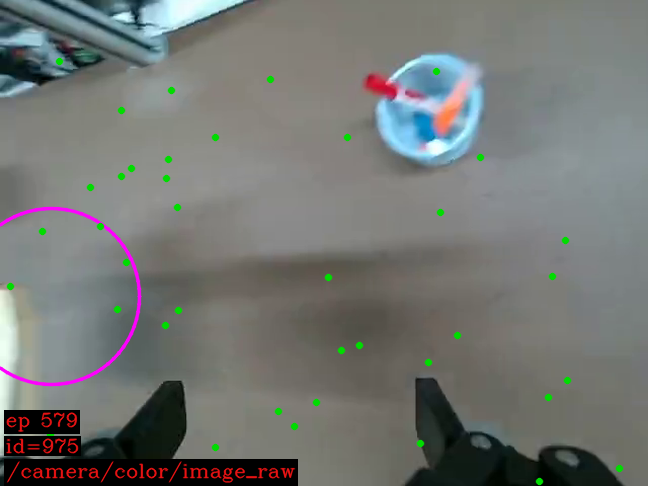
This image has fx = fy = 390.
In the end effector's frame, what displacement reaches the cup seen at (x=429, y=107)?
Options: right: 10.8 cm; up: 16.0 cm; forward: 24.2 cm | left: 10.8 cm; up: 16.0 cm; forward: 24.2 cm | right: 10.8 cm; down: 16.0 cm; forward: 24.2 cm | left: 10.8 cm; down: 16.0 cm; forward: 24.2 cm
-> right: 10.8 cm; up: 16.0 cm; forward: 24.2 cm
